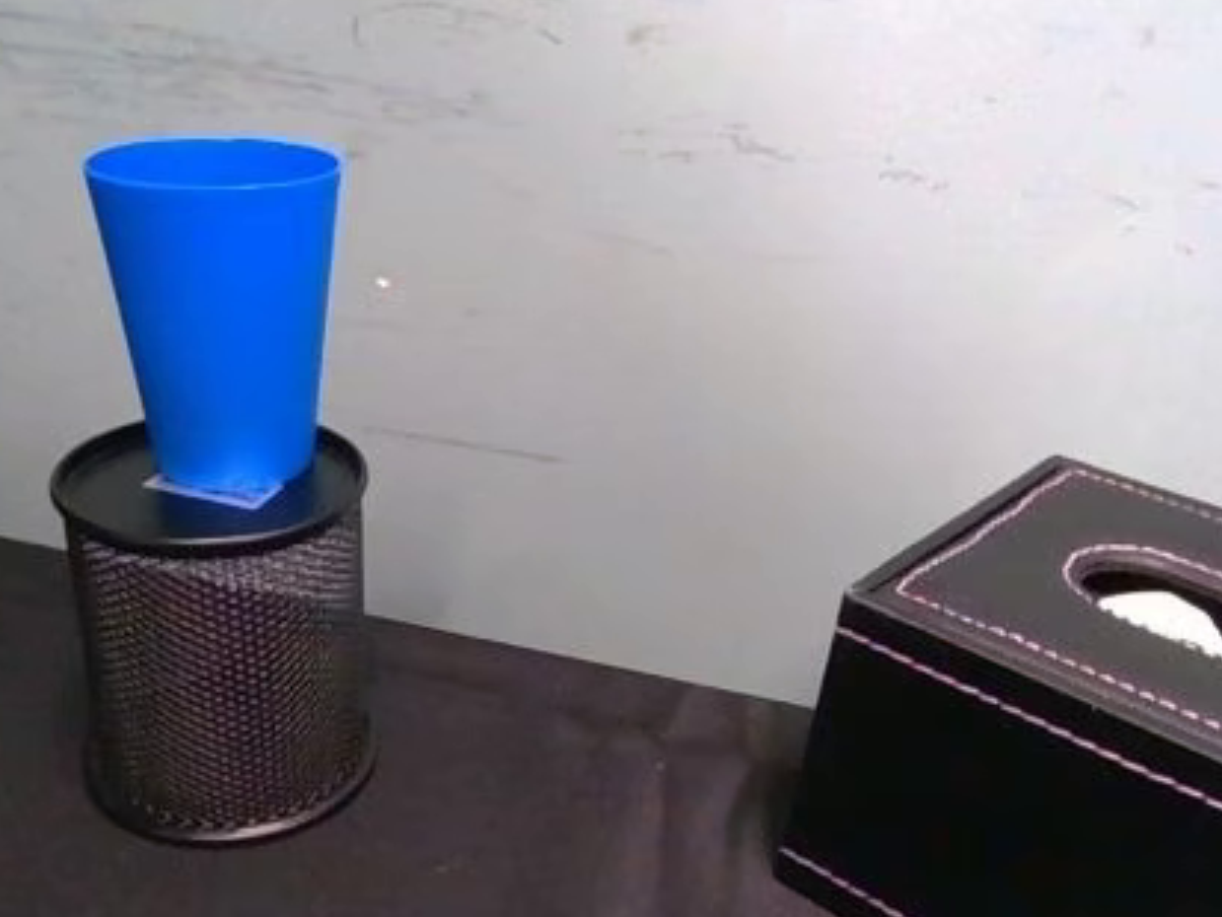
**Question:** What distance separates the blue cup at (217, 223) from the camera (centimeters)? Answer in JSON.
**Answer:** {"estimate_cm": 27}

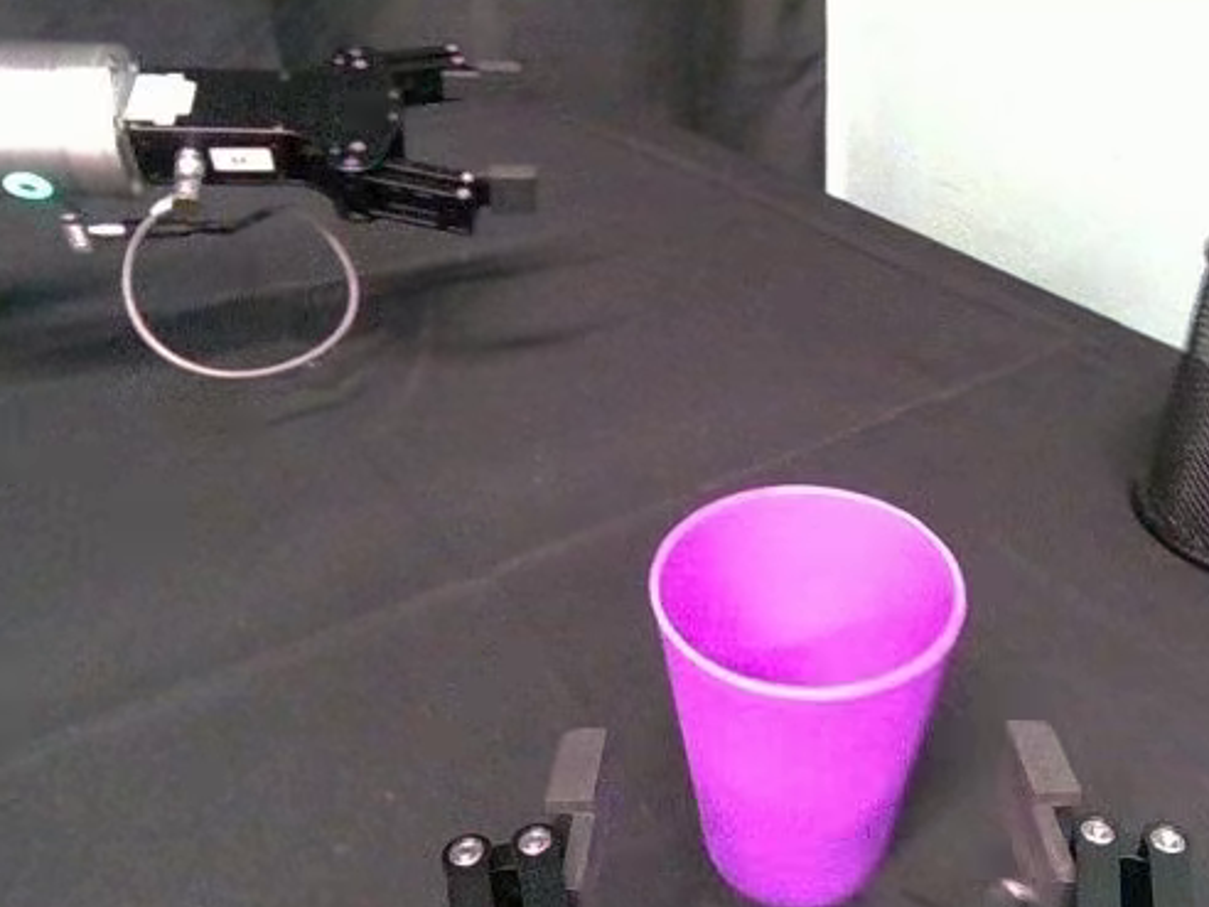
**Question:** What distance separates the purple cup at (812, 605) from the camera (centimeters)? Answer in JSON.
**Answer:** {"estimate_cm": 23}

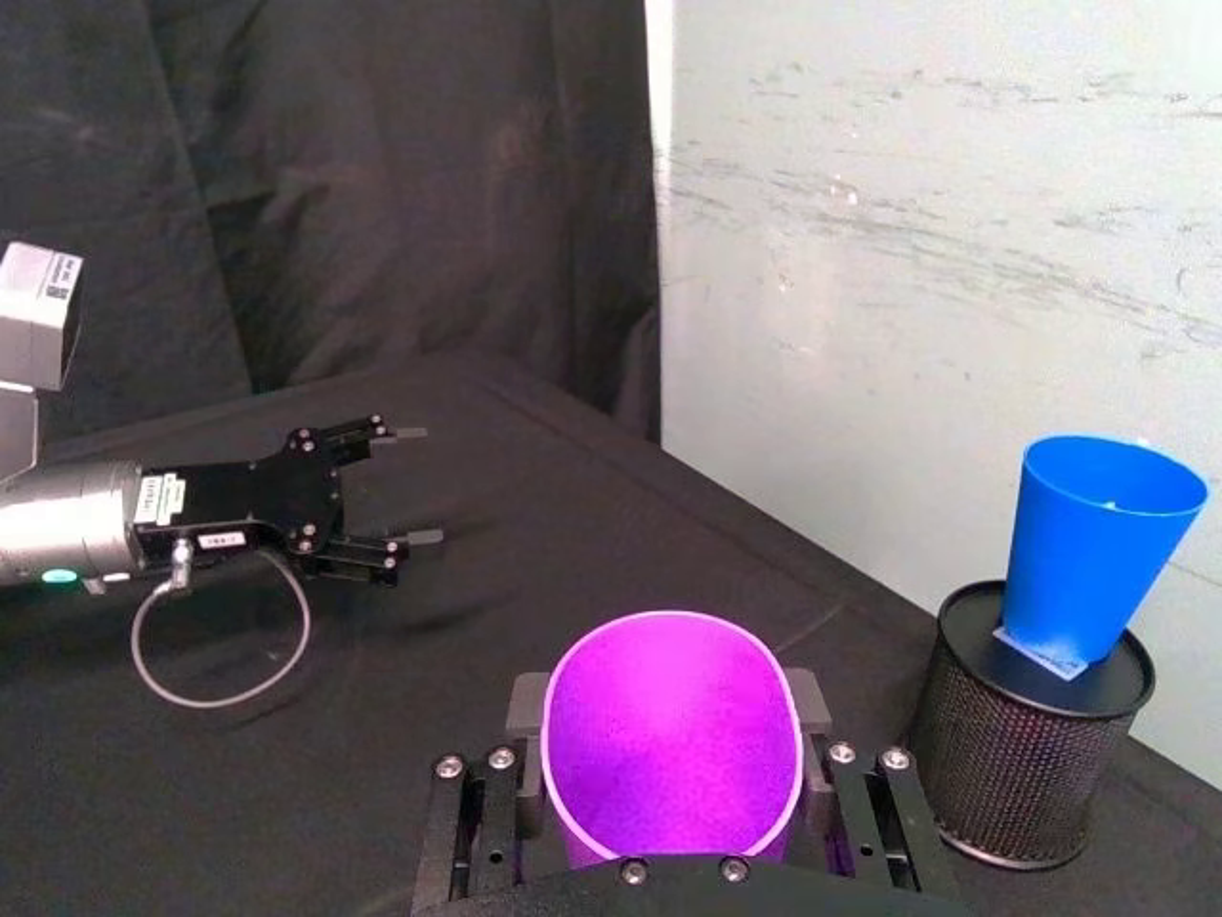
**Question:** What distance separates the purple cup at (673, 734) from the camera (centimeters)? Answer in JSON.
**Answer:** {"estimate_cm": 17}

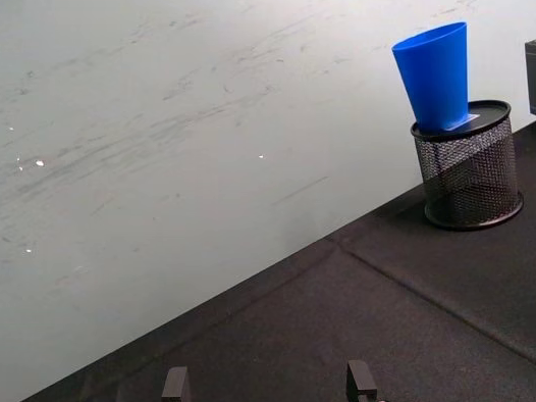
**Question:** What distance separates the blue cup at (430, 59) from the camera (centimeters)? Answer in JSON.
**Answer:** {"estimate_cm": 34}

